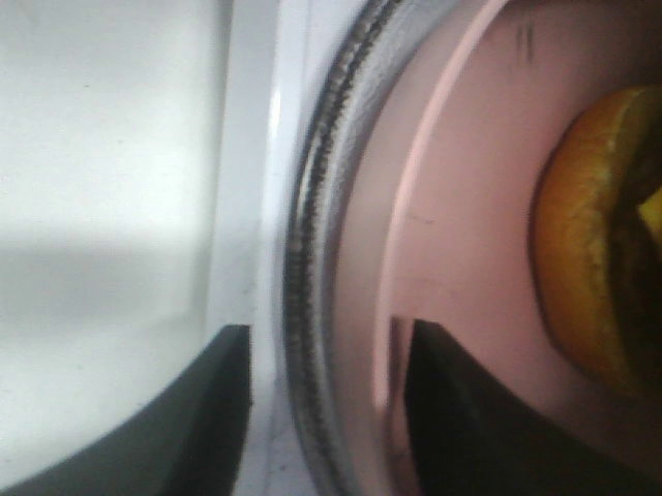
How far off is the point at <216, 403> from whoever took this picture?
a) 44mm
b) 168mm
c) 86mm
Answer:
c)
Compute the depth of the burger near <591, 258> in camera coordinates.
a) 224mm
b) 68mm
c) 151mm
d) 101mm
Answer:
c)
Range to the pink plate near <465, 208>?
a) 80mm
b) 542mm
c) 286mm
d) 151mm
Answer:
d)
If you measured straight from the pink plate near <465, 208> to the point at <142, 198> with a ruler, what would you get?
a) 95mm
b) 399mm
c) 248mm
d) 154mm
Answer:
a)
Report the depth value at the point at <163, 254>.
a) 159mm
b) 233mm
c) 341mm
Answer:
a)
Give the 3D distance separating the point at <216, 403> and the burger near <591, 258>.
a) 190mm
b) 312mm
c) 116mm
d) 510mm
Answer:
c)
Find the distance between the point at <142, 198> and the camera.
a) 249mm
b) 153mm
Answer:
b)
